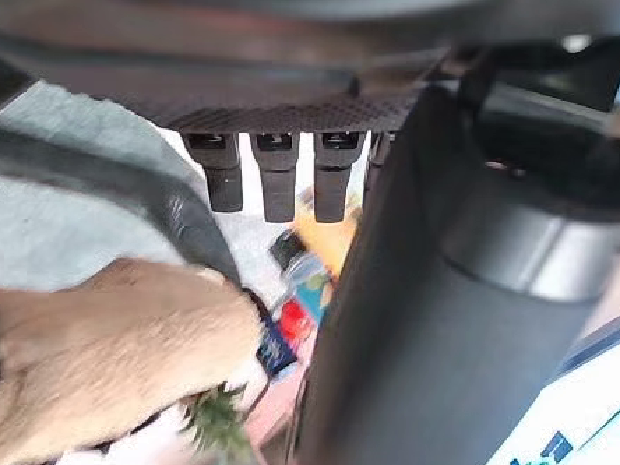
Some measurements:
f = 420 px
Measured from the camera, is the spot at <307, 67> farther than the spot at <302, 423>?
No

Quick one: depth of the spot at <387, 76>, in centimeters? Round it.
I'd estimate 6 centimeters.

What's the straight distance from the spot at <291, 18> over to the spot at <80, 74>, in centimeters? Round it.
It's about 4 centimeters.

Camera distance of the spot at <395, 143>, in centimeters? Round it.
Looks like 6 centimeters.

